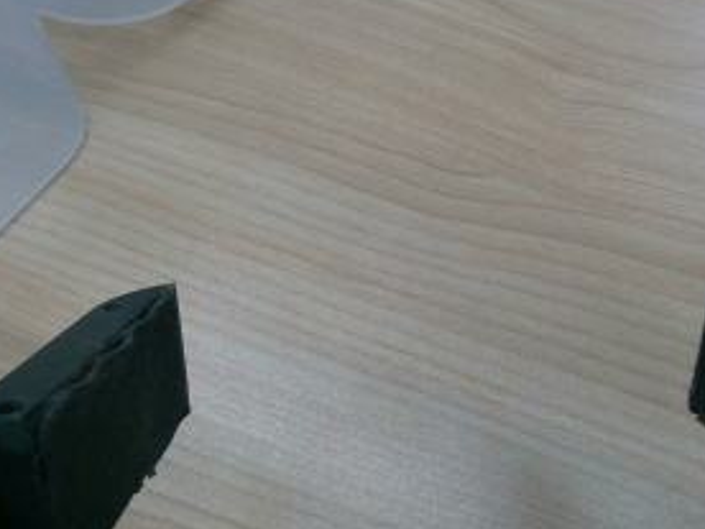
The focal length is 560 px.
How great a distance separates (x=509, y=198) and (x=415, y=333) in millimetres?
58

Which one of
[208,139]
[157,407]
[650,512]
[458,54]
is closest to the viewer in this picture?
[157,407]

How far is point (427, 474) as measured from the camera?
0.13 meters

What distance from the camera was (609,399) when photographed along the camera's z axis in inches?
5.54

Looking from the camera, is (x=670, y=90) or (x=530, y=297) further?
(x=670, y=90)

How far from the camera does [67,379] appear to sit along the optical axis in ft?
0.21

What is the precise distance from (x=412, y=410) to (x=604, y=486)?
50mm

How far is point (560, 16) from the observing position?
225 mm

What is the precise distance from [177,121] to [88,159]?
31mm

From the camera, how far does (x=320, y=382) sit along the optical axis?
0.14 m

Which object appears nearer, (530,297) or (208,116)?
(530,297)

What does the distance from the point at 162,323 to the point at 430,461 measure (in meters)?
0.08

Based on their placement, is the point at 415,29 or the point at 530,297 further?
the point at 415,29

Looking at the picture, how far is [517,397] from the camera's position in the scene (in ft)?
0.46

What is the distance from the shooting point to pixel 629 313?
6.06 inches

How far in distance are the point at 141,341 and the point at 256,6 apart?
186mm

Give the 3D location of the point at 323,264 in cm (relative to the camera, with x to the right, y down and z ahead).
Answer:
(-0.8, 0.0, 16.2)

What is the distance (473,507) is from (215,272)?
93 millimetres

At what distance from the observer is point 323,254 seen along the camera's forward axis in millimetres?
164

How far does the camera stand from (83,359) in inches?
2.74

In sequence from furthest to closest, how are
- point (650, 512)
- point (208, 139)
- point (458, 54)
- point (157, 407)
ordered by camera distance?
point (458, 54) > point (208, 139) > point (650, 512) > point (157, 407)

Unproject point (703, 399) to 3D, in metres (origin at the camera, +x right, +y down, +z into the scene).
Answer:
(0.056, 0.022, 0.085)

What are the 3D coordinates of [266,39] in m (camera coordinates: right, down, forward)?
(-0.032, -0.086, 0.215)
